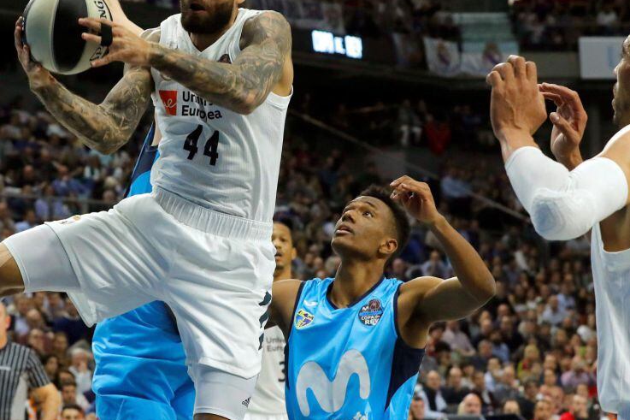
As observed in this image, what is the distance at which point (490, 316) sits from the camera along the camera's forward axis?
18.2 metres

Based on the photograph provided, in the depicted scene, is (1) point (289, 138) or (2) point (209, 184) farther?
(1) point (289, 138)

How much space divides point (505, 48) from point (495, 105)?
860 inches

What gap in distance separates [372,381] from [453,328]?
39.5 ft

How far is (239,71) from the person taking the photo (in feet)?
12.8

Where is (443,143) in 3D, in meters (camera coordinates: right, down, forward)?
(2.84, -1.48, 25.86)

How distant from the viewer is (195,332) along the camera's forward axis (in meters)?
4.20

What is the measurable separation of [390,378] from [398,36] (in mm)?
19860

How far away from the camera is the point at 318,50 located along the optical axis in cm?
2252

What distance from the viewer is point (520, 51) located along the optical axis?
24717 mm

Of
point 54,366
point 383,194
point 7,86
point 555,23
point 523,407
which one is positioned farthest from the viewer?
point 555,23

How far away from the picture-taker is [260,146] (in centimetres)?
433

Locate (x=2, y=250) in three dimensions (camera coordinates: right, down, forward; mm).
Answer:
(-1129, 146, 4131)

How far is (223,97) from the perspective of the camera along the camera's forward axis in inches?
151

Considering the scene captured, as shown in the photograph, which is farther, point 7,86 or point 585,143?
point 585,143

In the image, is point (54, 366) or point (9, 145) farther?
point (9, 145)

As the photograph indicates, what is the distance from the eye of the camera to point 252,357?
4300 millimetres

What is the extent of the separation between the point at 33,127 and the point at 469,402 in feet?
29.8

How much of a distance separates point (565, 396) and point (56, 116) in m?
11.4

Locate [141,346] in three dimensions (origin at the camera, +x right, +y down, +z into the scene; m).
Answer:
(-0.71, 0.55, 4.70)

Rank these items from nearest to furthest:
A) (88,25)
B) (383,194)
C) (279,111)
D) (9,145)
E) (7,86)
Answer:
(88,25) < (279,111) < (383,194) < (9,145) < (7,86)

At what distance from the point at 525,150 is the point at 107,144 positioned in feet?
5.54

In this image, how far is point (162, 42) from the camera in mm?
4520
